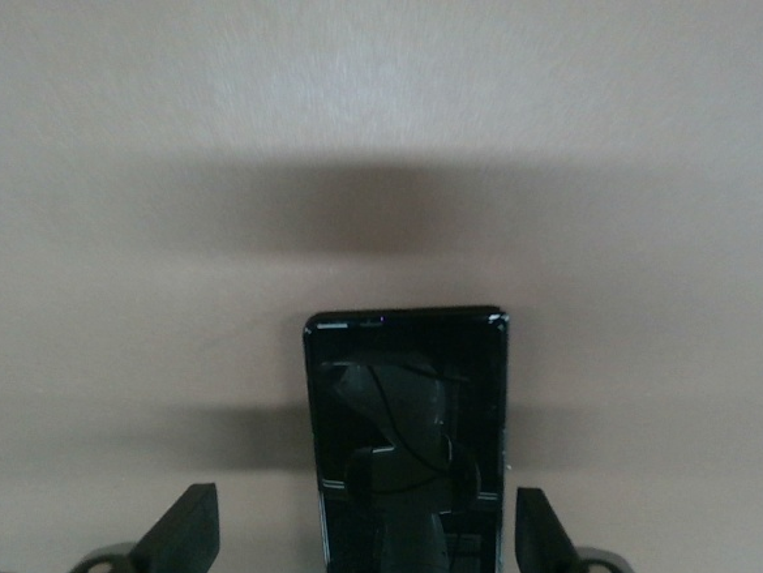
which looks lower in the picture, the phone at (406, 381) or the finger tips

The finger tips

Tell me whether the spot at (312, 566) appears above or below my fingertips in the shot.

Below

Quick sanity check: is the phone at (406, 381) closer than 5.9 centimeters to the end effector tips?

Yes

